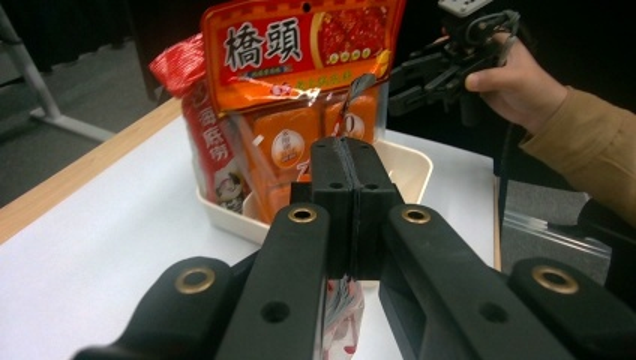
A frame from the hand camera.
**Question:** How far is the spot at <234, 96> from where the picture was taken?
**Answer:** 10.5 inches.

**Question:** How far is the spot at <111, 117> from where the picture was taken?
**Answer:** 65.5 inches.

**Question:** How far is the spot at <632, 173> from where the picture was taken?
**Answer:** 14.4 inches.

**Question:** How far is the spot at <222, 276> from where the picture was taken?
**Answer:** 2.4 inches.

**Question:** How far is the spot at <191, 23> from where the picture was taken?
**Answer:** 52.3 inches.

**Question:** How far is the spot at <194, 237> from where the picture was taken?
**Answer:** 14.7 inches.

